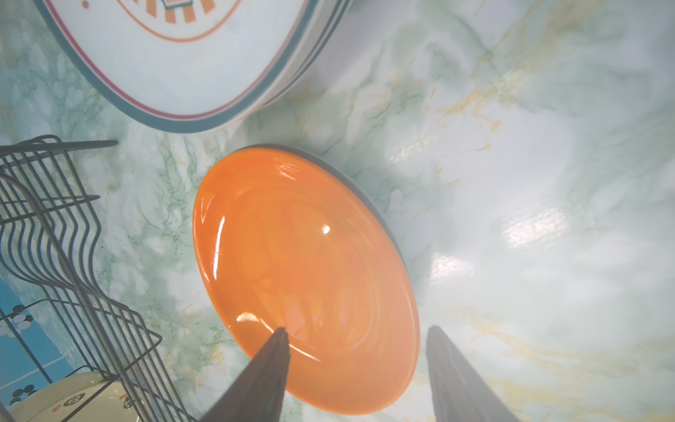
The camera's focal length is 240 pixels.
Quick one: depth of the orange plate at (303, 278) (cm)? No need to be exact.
Roughly 14 centimetres.

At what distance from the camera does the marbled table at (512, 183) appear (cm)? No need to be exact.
It's about 10 centimetres away.

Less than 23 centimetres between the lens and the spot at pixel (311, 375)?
yes

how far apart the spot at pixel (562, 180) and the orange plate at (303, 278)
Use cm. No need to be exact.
My estimate is 13 centimetres.

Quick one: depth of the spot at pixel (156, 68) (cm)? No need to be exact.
About 11 centimetres from the camera.

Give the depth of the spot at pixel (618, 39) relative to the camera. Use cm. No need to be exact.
The spot at pixel (618, 39) sits about 8 centimetres away.

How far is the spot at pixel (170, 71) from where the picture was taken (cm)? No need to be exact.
Somewhere near 11 centimetres.

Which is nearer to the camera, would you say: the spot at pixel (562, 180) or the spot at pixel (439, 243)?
That would be the spot at pixel (562, 180).

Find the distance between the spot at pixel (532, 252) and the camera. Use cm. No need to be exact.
I'd say 11 centimetres.

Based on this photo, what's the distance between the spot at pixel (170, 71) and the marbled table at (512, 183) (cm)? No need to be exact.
My estimate is 16 centimetres.

